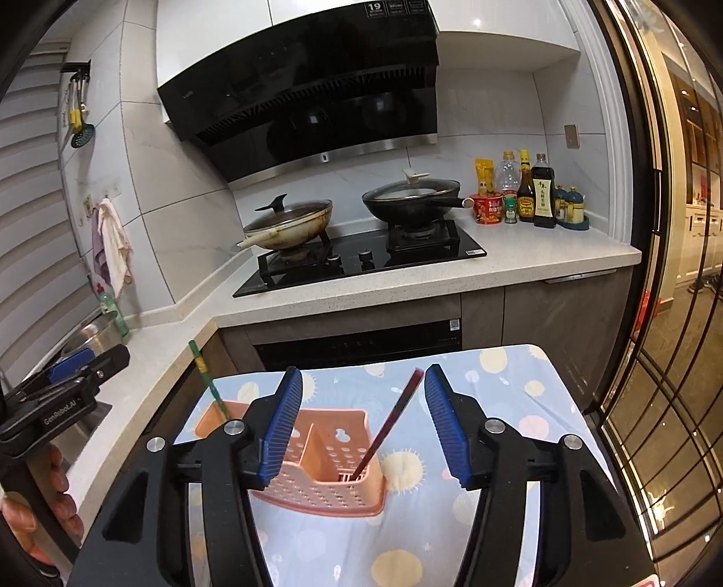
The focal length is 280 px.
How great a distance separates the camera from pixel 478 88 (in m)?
0.83

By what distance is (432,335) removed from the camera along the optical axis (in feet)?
2.37

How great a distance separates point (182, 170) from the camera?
0.77 meters

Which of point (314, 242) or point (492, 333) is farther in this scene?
point (314, 242)

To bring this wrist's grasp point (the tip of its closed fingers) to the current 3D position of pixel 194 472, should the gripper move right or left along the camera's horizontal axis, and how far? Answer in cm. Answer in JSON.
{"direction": "left", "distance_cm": 5.1}

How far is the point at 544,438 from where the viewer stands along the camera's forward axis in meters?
0.29

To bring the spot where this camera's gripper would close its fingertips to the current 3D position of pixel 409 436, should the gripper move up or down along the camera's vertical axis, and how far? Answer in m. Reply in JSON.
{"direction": "down", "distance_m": 0.151}

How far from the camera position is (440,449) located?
32.8 cm

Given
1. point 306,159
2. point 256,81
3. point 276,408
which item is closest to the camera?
point 276,408

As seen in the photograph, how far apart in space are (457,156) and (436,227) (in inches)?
16.03

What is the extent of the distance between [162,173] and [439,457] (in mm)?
1045

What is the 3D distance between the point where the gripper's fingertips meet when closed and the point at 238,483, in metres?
0.08

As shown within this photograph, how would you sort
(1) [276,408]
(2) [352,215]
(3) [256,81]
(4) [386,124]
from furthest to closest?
(2) [352,215] > (4) [386,124] > (3) [256,81] > (1) [276,408]

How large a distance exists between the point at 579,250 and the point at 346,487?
2.673 ft

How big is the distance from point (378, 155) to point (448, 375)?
0.93 m

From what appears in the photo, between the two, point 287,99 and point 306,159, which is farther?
point 306,159

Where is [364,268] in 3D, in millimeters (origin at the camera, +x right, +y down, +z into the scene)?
(4, -97, 773)

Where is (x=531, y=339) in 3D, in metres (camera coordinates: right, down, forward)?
(0.490, 0.106, 0.708)

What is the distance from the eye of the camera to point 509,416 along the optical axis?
1.120 feet

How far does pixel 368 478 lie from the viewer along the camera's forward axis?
0.22 m

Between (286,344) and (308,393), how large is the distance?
33.4cm

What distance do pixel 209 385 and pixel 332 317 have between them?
43.6 centimetres

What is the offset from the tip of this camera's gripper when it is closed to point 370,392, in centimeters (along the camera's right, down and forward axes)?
(1.0, 10.6, 30.7)

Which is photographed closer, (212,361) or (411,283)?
(411,283)

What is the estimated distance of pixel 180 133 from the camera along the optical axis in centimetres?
69.1

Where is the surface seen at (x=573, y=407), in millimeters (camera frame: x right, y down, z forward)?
(316, 157, 312)

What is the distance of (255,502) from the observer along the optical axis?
28.9 centimetres
